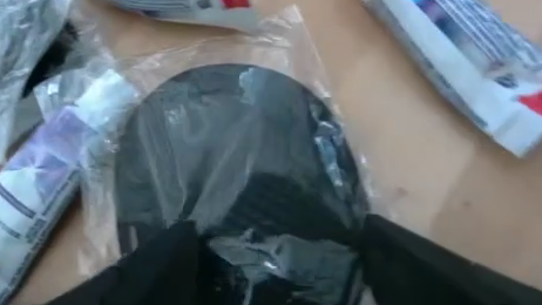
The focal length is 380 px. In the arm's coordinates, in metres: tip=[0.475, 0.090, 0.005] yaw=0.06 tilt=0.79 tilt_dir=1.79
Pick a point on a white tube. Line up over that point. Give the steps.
White tube: at (516, 89)
Where the gripper would land: (277, 228)
Error right in the image ~ 0.071 m
Error up in the image ~ 0.037 m
Image right, in the arm's axes = (cos(yaw), sin(yaw)) = (cos(0.06), sin(0.06)) = (0.998, 0.060)
Image up, in the arm's axes = (-sin(yaw), cos(yaw)) = (-0.060, 0.998)
Move = error right * image right + error up * image up = 0.071 * (0.998, 0.060) + 0.037 * (-0.060, 0.998) = (0.069, 0.041) m
New position = tip + move = (0.475, 0.090) + (0.069, 0.041) = (0.544, 0.131) m
Length of the move = sqrt(0.069**2 + 0.041**2) = 0.080 m
Lined up already (within 0.02 m)? 0.080 >= 0.02, so no
